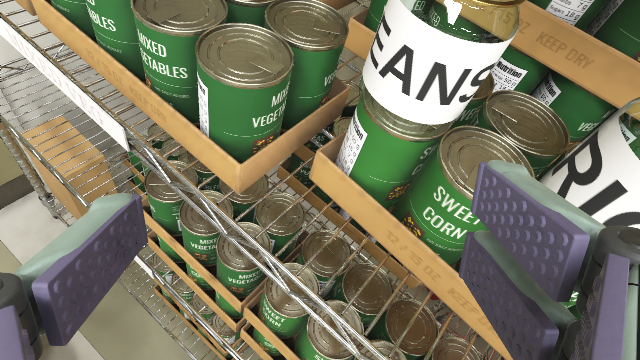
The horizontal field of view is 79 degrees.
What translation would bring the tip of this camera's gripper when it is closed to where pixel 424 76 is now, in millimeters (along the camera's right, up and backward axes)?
(68, 79, -111)

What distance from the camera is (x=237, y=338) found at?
39.62 inches

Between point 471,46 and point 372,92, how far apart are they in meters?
0.07

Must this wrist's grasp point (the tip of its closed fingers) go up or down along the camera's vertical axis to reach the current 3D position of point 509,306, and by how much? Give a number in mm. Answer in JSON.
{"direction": "down", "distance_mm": 20}

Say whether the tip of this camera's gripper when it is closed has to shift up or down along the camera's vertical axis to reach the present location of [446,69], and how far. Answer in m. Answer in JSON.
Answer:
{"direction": "up", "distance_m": 0.081}

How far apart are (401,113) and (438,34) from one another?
0.06 metres

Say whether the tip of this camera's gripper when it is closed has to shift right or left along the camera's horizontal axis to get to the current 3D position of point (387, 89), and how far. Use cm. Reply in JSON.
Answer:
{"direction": "right", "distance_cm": 4.9}

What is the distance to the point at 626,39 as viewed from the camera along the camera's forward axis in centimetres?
34.1

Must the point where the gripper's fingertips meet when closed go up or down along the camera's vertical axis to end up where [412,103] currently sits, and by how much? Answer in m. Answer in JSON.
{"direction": "up", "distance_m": 0.066}

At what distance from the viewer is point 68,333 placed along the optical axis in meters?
0.09

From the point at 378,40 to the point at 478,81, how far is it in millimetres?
70

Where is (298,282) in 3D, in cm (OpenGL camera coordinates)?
(-1.8, -8.4, -32.1)

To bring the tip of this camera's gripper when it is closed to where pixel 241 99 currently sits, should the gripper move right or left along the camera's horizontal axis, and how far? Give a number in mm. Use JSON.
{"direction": "left", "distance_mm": 55}

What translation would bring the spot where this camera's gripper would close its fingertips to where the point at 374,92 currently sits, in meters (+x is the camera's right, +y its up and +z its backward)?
(0.042, 0.076, -0.143)

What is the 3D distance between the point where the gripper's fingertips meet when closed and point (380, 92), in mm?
164

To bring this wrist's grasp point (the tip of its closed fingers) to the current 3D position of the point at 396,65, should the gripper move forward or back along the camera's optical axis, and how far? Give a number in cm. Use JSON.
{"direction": "forward", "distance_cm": 11.7}

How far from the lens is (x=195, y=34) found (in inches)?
12.13

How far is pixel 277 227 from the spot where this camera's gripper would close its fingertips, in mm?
452

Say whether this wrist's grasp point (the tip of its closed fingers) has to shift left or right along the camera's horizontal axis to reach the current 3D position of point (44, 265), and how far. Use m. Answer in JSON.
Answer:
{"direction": "left", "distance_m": 0.060}

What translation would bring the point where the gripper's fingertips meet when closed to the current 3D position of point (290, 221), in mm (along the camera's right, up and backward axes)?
(-40, -47, -455)
